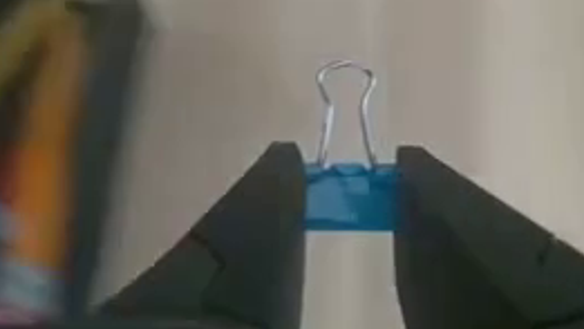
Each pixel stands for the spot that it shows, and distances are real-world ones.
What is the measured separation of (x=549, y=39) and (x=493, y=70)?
3.0cm

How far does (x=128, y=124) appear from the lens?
0.29 meters

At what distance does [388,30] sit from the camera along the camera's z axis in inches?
12.18

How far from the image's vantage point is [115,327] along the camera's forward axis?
40mm

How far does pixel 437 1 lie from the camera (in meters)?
0.31

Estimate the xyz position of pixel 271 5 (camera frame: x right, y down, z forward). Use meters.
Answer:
(-0.009, -0.069, 0.307)

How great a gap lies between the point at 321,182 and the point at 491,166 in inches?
8.40

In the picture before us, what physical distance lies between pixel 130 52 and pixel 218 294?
24.8 cm

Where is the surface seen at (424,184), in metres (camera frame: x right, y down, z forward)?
(0.017, 0.002, 0.094)

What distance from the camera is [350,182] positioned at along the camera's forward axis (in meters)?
0.11

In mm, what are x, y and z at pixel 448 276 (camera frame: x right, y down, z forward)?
(17, 12, 81)

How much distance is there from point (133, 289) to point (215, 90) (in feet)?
0.78

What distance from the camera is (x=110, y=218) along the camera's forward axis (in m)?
0.29

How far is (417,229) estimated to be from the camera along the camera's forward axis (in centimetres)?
9.1

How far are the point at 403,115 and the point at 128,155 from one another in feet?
0.38

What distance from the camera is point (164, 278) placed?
6.8 centimetres

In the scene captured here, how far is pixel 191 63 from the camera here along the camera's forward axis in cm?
30.1
